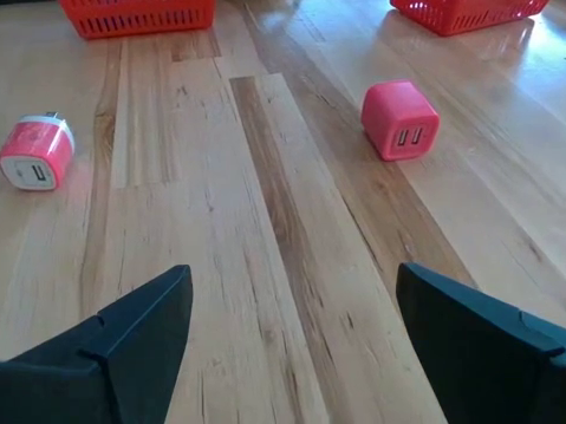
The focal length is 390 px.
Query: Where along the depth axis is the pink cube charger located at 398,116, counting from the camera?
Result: Looks like 22.0cm.
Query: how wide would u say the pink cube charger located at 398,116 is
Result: My estimate is 3.9cm.
